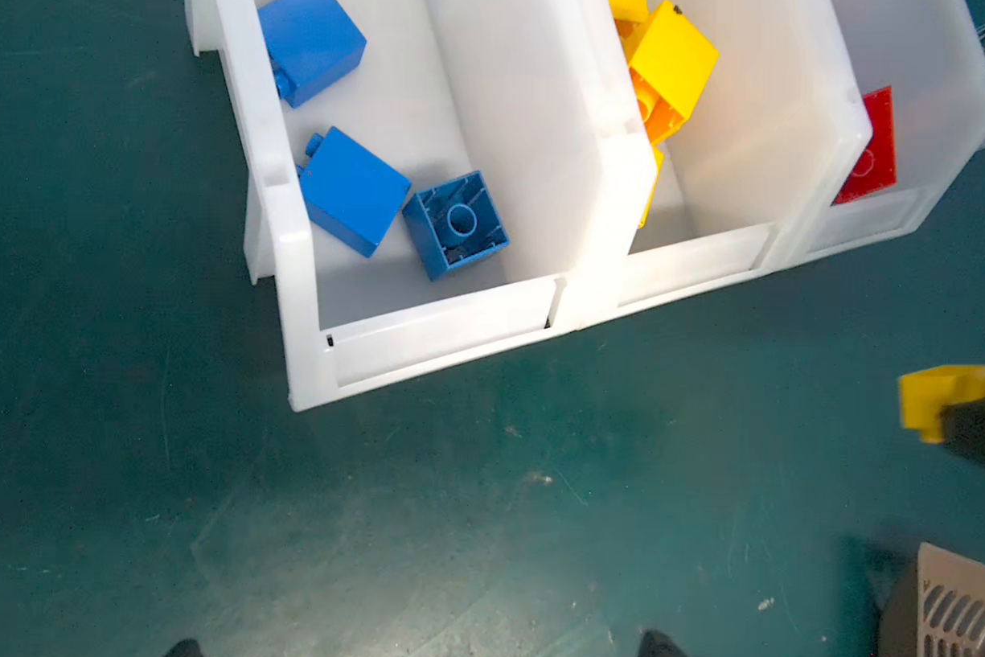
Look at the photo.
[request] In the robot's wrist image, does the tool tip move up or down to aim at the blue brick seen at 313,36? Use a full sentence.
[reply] Going by the hand-eye camera, the hand must shift toward the blue brick seen at 313,36 up.
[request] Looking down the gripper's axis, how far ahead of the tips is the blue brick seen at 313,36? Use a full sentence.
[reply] The gripper's remaining advance to be level with the blue brick seen at 313,36 is 18.4 centimeters.
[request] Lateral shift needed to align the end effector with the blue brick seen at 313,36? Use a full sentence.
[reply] The arm's lateral step to align the jaws with the blue brick seen at 313,36 is 4.0 centimeters left.
